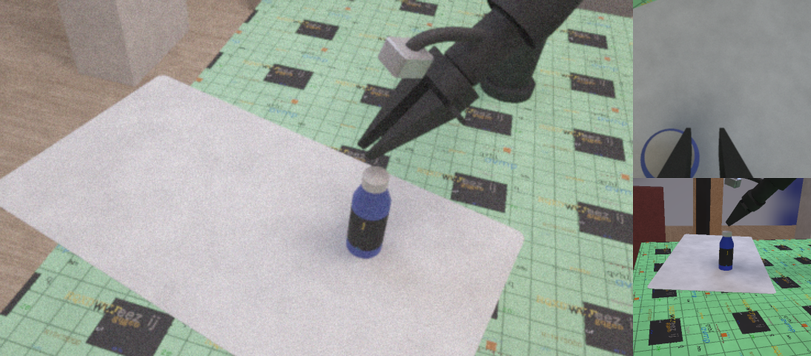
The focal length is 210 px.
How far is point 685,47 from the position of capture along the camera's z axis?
0.941ft

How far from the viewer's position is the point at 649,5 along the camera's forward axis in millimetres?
297

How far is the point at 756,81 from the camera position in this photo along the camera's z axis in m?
0.292

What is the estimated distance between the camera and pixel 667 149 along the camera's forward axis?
0.404ft

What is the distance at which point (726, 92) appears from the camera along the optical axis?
0.908 feet
